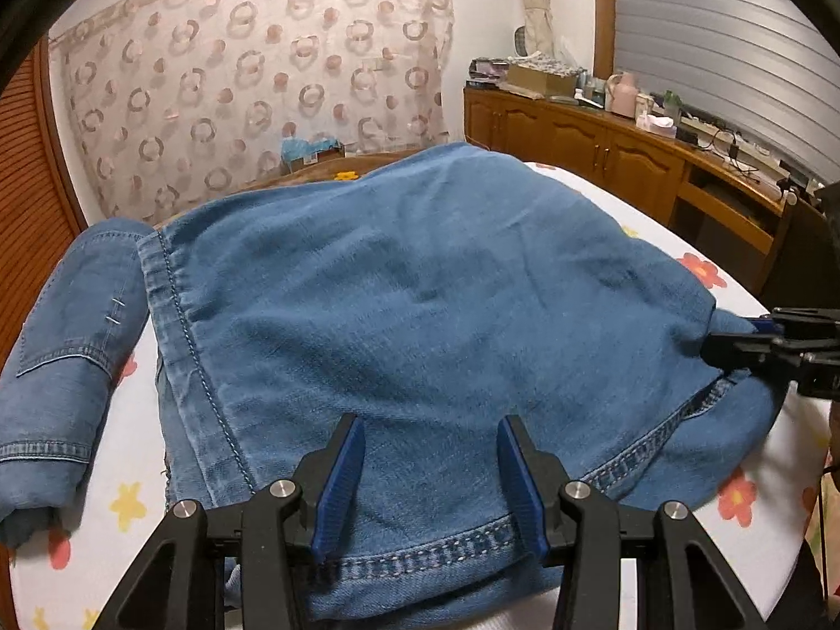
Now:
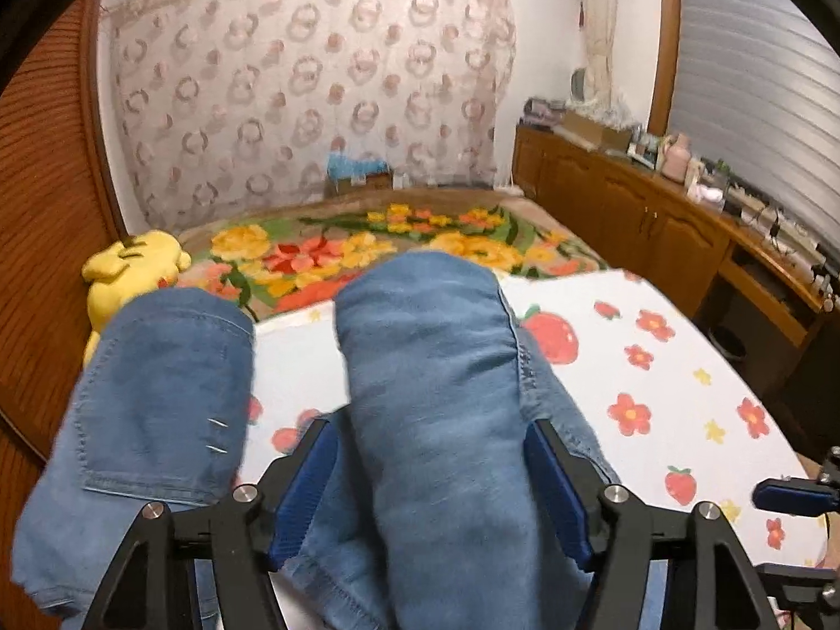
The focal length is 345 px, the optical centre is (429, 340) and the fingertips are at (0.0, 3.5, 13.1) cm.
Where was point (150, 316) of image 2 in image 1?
[84, 242]
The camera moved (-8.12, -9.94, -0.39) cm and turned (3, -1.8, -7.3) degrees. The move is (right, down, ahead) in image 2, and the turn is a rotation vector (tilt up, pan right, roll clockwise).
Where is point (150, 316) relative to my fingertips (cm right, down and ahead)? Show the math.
In image 1: (84, 242)
Lens distortion: too large to triangulate
Depth ≈ 20.3 cm
Right of the camera ≈ -21.8 cm
Down from the camera ≈ -1.9 cm
Offset = (right, down, depth) − fingertips = (-21.8, -1.9, 20.3) − (0.0, 3.5, 13.1) = (-21.8, -5.4, 7.2) cm
Would closing now pinch that exact spot? no
